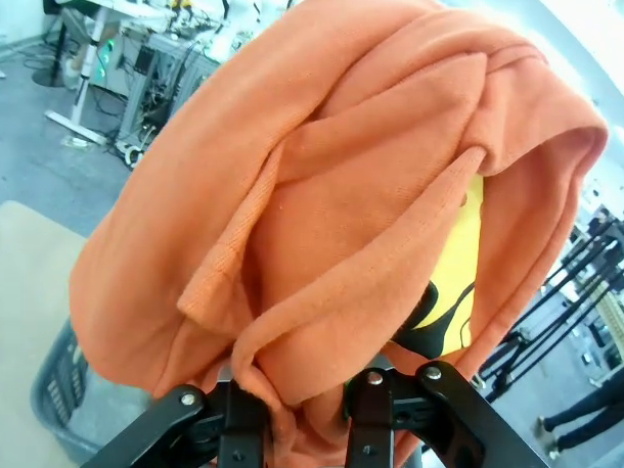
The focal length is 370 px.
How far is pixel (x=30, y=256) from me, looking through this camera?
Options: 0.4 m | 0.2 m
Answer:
0.4 m
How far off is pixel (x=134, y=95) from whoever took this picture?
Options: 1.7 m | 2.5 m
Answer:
1.7 m
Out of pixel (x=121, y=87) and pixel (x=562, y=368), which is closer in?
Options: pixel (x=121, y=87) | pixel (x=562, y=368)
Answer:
pixel (x=121, y=87)
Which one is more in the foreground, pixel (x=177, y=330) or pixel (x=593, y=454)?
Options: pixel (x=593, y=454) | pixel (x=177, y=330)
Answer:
pixel (x=177, y=330)
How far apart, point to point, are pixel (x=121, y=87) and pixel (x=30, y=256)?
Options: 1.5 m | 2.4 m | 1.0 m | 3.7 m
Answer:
2.4 m
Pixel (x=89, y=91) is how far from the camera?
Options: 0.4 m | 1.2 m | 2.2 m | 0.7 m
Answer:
2.2 m
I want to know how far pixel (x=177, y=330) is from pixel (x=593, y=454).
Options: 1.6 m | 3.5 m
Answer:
3.5 m
